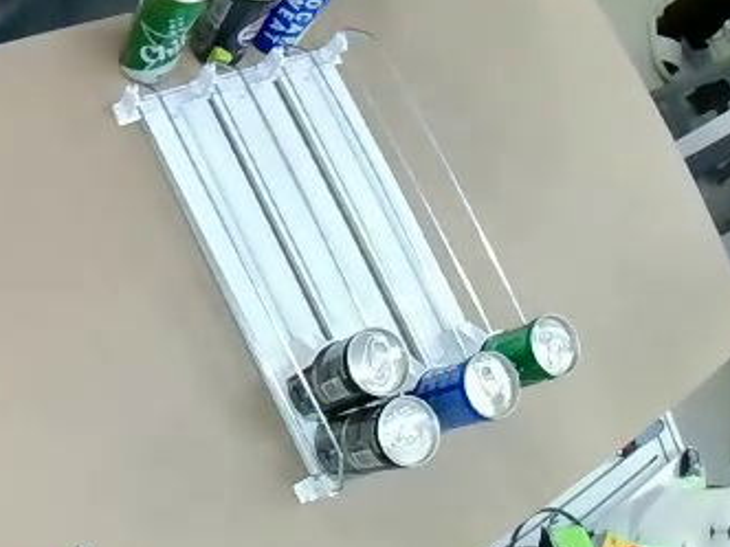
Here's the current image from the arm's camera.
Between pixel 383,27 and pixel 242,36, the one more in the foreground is pixel 242,36.
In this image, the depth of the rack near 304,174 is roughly 28.8 inches.
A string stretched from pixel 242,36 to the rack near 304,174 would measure 5.5 inches.
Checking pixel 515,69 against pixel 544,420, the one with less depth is pixel 544,420.
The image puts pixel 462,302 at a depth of 30.8 inches.
